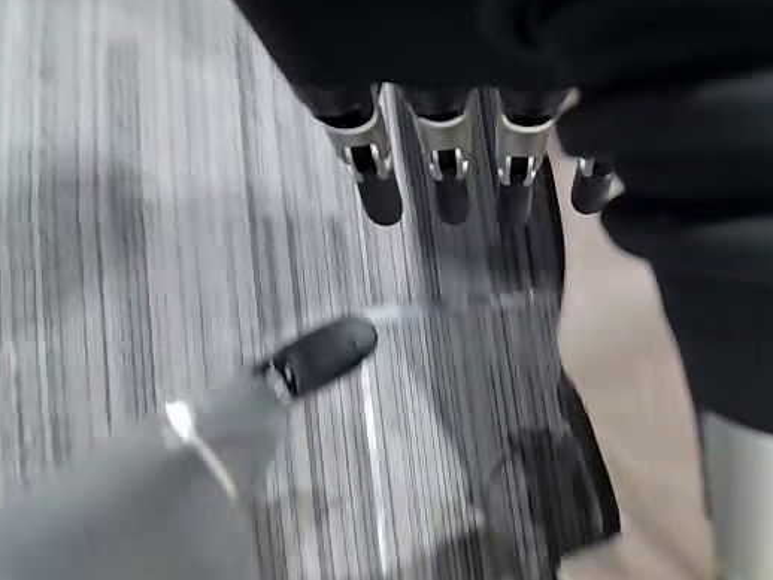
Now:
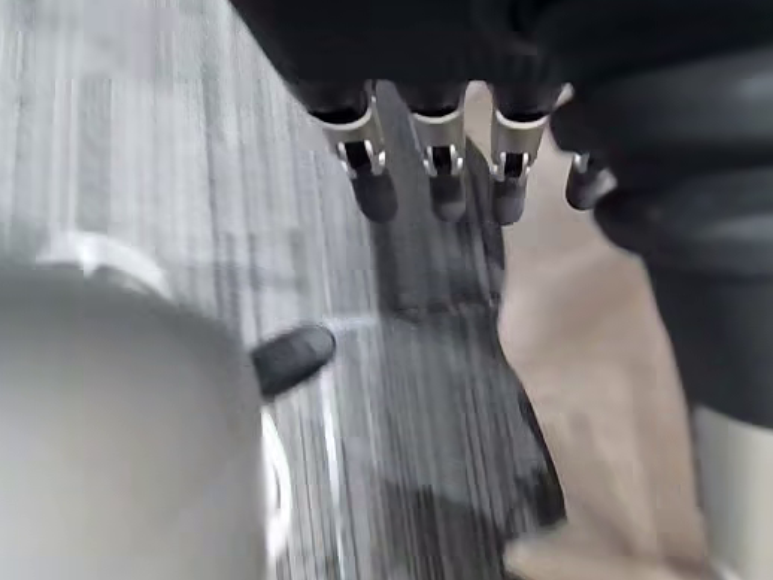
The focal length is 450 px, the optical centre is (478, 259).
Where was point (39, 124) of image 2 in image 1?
[64, 97]
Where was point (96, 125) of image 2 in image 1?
[124, 99]
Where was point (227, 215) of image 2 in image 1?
[263, 199]
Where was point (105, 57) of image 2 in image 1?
[131, 23]
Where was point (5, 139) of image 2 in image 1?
[29, 113]
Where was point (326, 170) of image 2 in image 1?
hidden
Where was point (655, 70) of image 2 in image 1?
on the gripper
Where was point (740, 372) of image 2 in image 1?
on the gripper
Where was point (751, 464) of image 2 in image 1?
on the gripper
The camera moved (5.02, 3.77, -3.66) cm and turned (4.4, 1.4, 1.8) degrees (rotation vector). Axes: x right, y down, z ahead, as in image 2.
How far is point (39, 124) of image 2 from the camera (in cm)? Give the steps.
In image 1: (64, 97)
Lens distortion: small
Without the rotation = (64, 97) rotated by (-4.4, -1.4, -1.8) degrees = (49, 145)
Disparity in y = 145 − 124 = 21 px
Pixels from centre = 145 − 259 = -114 px
Depth = (focal length × move down − pixels from centre × move ahead) / disparity = (450 × 3.77 − (-114) × (-3.66)) / 21 = (1696.5 − 417.24) / 21 = 1279.26 / 21 = 60.9 cm
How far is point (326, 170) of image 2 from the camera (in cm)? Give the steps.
In image 1: hidden, so can't triangulate
Estimated depth ≈ 68.4 cm
